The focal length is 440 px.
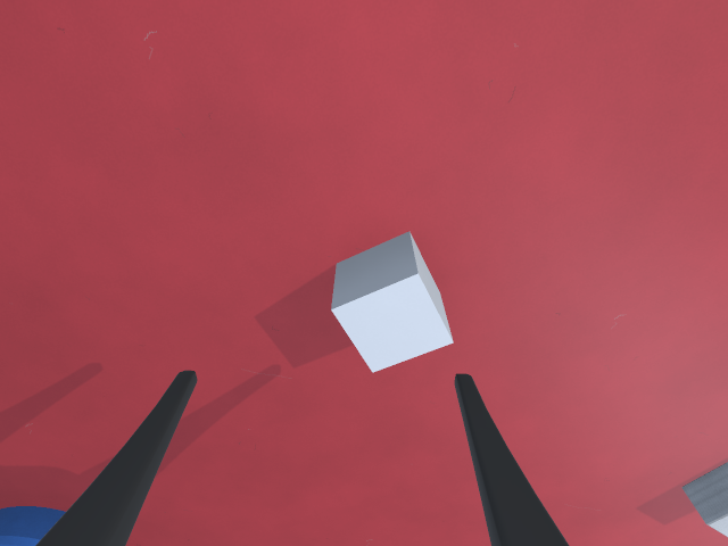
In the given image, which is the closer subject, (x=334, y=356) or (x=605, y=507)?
(x=334, y=356)

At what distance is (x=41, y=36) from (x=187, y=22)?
4.5 cm

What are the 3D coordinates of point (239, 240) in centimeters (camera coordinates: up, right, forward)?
(1.2, -4.8, 16.7)

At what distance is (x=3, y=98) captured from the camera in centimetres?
14.1

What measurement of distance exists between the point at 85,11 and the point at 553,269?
180 mm

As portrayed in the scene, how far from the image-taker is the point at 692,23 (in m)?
0.130

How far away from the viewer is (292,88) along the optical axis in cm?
13.9

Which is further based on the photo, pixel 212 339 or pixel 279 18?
pixel 212 339

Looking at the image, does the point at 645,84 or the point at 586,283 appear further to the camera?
the point at 586,283

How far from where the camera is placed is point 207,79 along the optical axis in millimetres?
138

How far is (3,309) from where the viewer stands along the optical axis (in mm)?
184

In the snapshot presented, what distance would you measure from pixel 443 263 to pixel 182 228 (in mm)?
101

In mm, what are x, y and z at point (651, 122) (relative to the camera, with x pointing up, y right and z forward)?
(50, 95, 144)

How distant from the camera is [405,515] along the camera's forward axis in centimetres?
26.0

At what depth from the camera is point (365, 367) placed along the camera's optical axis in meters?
0.200

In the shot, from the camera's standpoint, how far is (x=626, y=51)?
13.4 centimetres

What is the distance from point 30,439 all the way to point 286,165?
8.08 inches
